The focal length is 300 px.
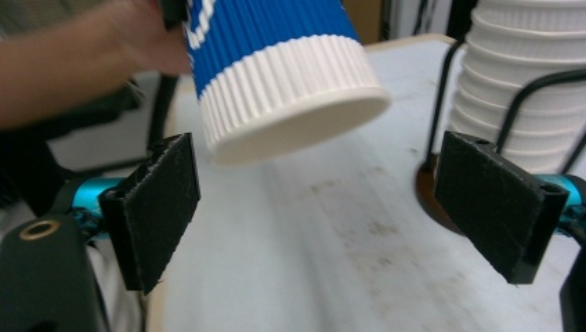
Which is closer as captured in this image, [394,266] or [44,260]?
[44,260]

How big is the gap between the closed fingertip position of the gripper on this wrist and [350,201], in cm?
16.9

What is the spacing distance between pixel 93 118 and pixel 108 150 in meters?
1.44

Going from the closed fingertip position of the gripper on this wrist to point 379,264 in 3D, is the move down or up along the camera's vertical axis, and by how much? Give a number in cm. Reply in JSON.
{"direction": "down", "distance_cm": 6.7}

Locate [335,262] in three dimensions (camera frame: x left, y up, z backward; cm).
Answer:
(-3.2, -7.3, -22.6)

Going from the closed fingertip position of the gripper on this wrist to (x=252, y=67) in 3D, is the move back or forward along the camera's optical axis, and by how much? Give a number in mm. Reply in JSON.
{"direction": "back", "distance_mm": 19}

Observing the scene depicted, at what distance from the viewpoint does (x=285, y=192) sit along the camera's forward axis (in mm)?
292

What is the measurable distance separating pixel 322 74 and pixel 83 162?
1801 mm

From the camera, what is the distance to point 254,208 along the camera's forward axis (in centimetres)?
28.1

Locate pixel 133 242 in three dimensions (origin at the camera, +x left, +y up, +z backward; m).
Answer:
(0.037, -0.018, -0.069)

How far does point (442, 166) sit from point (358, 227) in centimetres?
15.5

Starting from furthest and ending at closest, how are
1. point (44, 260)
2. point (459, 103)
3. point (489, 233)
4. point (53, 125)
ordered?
point (53, 125), point (459, 103), point (489, 233), point (44, 260)

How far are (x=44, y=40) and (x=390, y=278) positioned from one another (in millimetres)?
381

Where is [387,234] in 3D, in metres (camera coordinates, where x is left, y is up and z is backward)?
(-0.076, -0.056, -0.241)

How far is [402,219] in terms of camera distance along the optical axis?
251 mm

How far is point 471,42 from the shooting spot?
19.0cm

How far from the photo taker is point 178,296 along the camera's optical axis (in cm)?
21.9

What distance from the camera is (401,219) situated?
251 millimetres

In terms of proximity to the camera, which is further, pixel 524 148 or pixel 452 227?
pixel 452 227

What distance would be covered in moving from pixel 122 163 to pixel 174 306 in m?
1.49

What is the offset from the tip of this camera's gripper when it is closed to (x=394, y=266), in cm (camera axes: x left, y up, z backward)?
(-6.5, -6.7, -10.6)

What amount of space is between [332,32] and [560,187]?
7.4cm

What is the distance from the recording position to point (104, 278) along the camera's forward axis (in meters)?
0.30

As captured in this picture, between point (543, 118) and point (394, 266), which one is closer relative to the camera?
point (543, 118)

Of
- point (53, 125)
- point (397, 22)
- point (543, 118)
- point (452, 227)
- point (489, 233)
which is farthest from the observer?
point (397, 22)

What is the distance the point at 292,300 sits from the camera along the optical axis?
0.21m

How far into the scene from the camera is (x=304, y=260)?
231 millimetres
